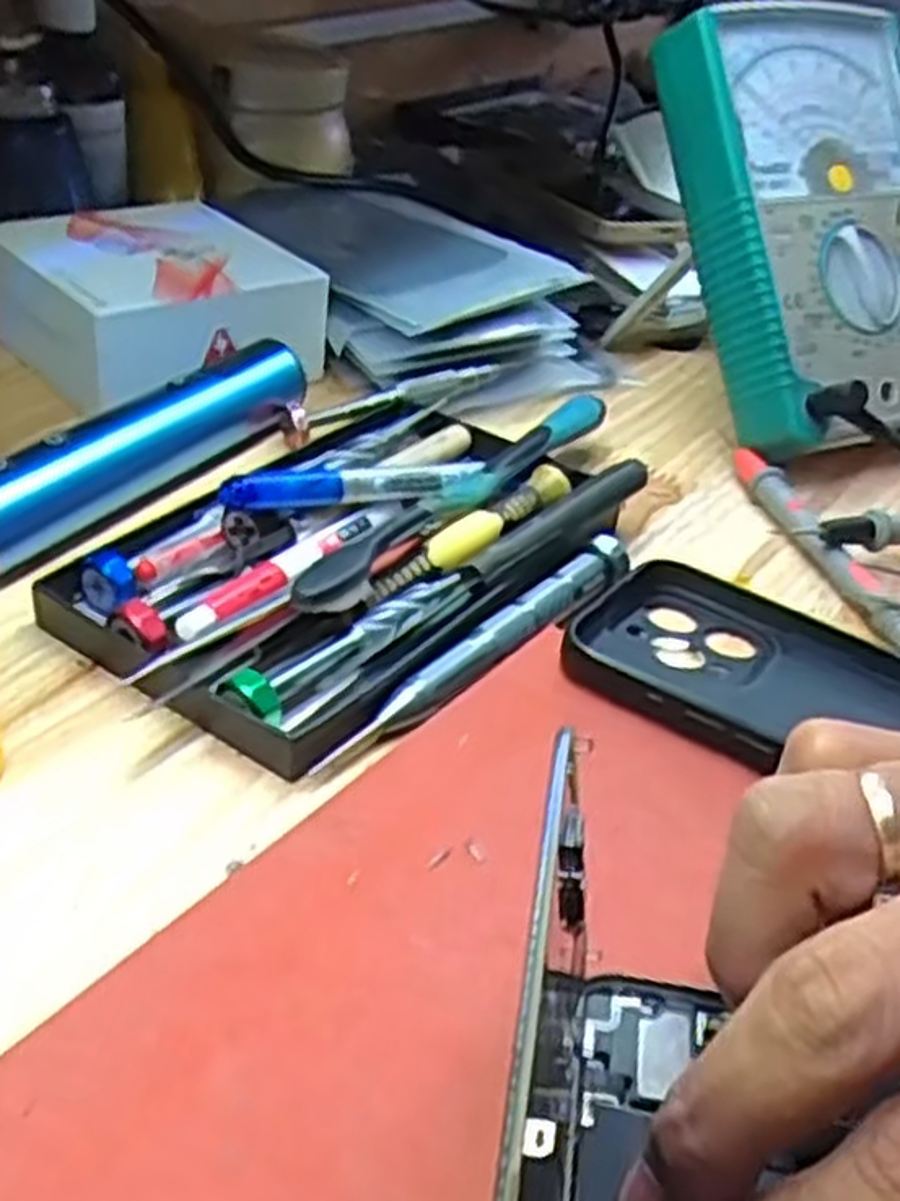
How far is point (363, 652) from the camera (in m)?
0.335
